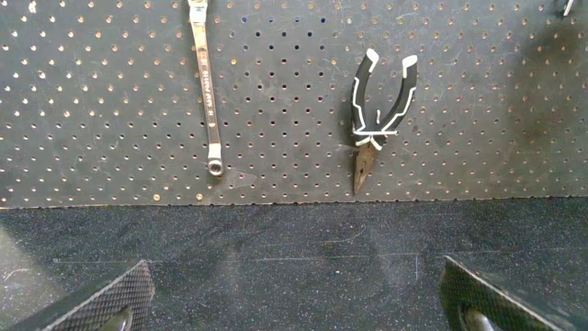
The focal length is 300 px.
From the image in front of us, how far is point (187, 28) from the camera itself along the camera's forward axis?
291 mm

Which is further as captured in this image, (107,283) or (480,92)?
(480,92)

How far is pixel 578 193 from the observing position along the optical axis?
0.385 m

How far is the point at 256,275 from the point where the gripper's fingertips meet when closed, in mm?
198

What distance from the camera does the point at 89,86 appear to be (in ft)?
1.019

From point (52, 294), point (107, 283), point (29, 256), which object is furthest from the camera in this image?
point (29, 256)

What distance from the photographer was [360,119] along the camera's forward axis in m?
0.306

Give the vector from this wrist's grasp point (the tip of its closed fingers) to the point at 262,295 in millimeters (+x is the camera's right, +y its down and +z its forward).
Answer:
(-23, 78, 165)

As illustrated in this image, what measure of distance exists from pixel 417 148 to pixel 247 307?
0.834 feet

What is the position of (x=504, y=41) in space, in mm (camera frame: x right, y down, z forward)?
(225, -129, 305)

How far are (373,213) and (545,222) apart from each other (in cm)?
19.9

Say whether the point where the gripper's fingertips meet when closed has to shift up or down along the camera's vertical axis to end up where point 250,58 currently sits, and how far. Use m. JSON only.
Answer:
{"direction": "up", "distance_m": 0.146}

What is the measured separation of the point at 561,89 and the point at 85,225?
0.556m

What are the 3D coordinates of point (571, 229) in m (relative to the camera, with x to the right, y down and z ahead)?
(0.322, 0.071, 0.336)

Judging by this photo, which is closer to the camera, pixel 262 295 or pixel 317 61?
pixel 262 295

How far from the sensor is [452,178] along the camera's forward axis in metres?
0.368

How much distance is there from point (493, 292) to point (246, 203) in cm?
31.8

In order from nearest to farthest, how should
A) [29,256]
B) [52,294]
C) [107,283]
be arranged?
[107,283]
[52,294]
[29,256]

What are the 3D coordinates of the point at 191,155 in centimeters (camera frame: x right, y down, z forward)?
(-11.2, -1.2, 34.5)

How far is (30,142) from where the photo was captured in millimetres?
333

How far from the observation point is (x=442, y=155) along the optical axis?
0.355 m

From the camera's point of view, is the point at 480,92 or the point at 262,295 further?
the point at 480,92

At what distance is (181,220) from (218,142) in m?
0.102

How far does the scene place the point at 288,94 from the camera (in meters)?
0.320

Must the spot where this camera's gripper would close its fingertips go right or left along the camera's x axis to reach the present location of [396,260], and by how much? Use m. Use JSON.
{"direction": "right", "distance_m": 0.108}

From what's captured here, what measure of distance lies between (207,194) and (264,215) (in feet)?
0.248

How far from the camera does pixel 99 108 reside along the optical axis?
0.320m
